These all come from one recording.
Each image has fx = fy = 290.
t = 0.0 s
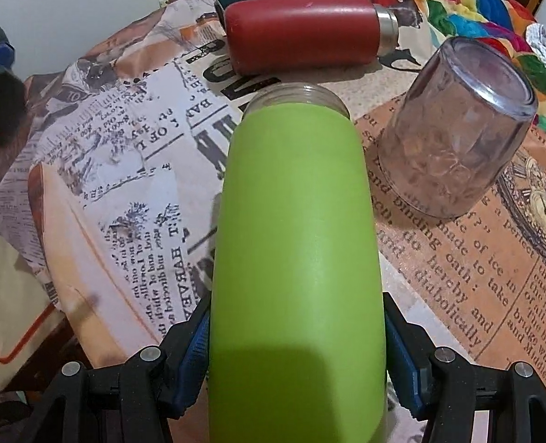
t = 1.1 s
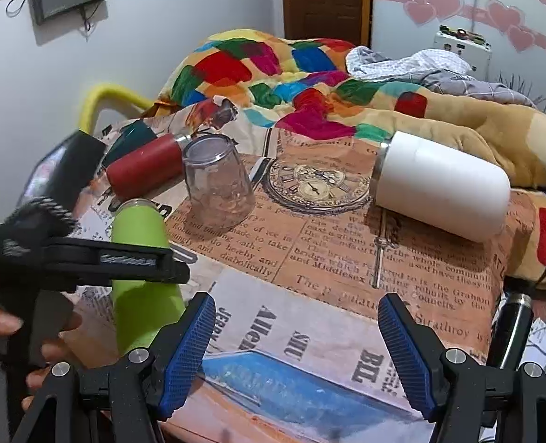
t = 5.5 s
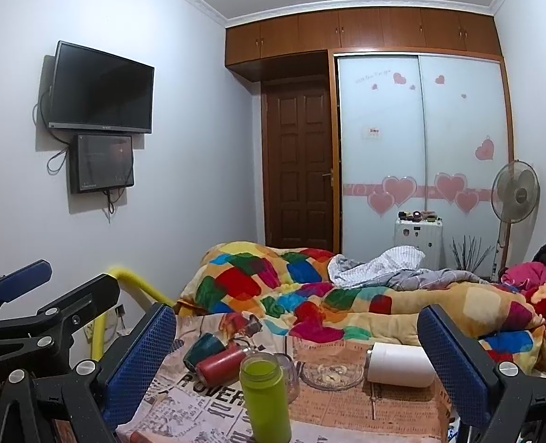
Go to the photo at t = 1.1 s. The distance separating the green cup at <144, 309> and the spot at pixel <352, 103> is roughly 69.4 cm.
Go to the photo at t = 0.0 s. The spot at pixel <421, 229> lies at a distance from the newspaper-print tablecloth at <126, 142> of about 20.1 cm.
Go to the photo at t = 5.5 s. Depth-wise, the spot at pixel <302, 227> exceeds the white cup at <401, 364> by 271.1 cm.
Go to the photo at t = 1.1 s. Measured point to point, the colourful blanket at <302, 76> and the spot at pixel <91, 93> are 103.3 cm apart.
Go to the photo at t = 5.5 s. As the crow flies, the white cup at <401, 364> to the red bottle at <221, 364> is 35.3 cm.
